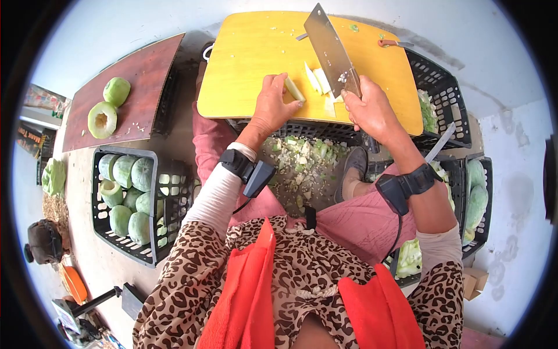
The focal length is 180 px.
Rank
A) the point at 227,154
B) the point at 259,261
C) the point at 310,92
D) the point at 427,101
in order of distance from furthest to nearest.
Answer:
the point at 427,101
the point at 310,92
the point at 227,154
the point at 259,261

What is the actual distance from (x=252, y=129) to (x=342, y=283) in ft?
0.910

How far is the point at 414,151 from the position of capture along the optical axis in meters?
0.200

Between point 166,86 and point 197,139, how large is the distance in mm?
368

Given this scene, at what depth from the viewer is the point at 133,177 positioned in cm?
47.3

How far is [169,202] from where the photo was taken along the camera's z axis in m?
0.507

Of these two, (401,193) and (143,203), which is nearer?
(401,193)

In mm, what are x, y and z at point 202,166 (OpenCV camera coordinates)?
(-238, -39, 472)

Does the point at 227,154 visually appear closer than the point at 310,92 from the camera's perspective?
Yes

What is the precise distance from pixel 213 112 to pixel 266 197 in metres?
0.263

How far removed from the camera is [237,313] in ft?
0.390

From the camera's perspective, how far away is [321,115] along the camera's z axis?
0.370m

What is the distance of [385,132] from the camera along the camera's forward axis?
21.1 centimetres

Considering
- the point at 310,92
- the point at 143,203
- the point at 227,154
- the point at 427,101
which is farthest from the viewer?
the point at 427,101

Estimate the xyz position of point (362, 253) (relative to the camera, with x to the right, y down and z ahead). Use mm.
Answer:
(165, 157, 333)

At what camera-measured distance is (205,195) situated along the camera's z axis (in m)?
0.271

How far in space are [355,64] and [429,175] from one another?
0.348 m

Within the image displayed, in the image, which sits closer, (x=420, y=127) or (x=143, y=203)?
(x=420, y=127)

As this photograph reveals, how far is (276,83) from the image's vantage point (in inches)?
12.06

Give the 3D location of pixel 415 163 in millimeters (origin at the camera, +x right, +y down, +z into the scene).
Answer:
(182, -23, 202)

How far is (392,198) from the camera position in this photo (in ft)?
0.762

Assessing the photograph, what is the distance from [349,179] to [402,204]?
367 millimetres

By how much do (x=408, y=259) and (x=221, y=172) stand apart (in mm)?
633
